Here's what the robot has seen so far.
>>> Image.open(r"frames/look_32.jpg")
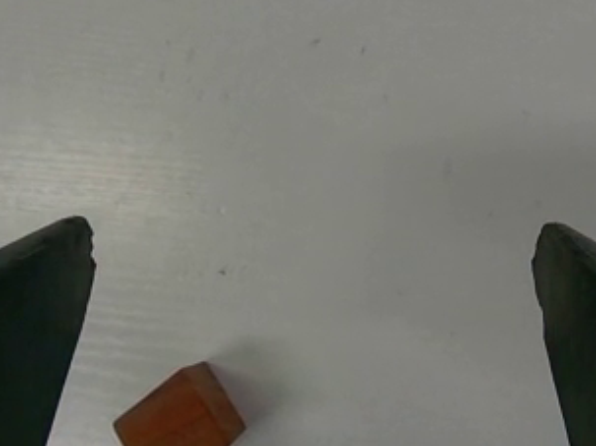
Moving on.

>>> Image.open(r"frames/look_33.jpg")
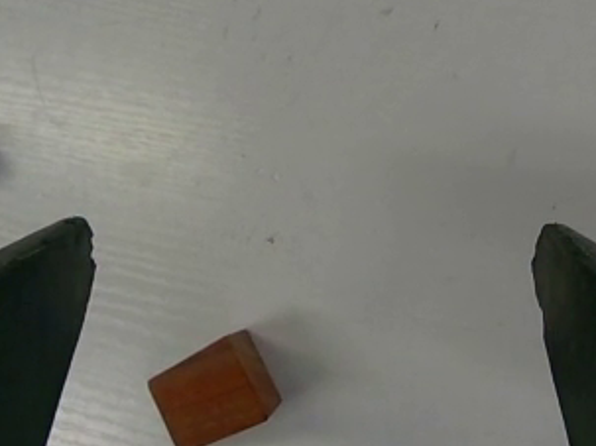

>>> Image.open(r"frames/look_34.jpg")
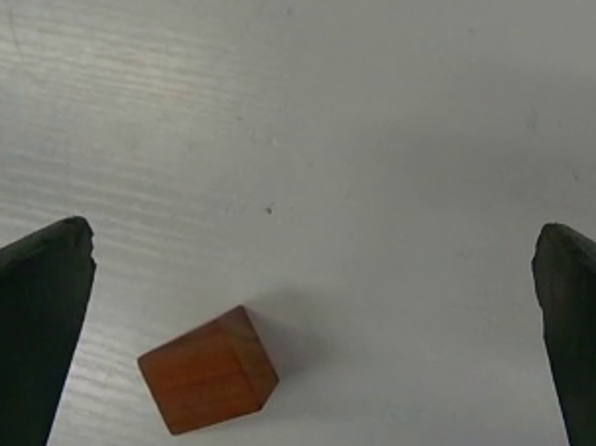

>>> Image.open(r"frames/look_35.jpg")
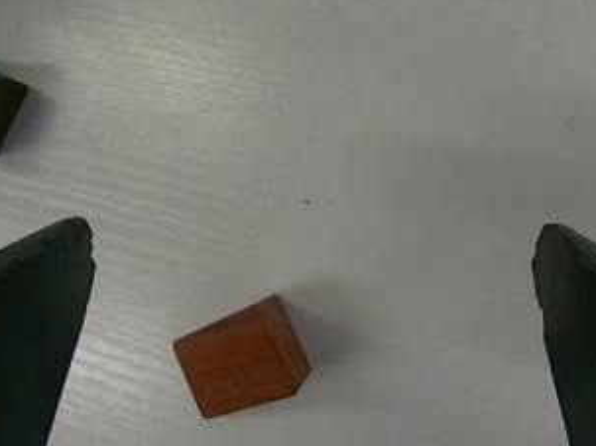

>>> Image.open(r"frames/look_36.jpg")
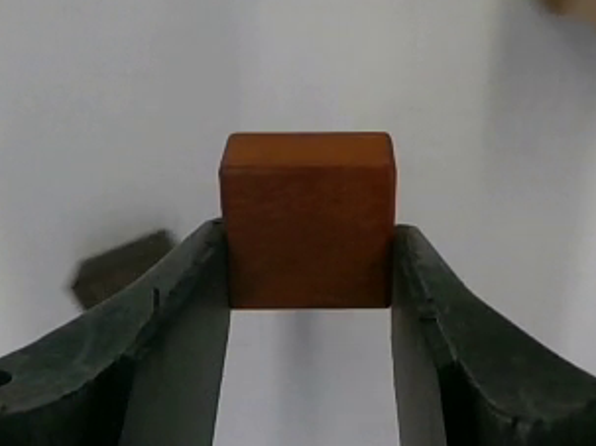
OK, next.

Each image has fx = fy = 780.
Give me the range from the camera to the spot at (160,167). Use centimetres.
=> 23.3 centimetres
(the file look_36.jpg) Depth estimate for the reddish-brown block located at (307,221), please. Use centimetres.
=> 12.9 centimetres
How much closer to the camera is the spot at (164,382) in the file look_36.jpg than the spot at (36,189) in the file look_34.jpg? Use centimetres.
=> 18.5 centimetres
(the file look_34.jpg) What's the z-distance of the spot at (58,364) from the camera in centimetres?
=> 13.8 centimetres
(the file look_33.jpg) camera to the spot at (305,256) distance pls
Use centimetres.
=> 29.3 centimetres
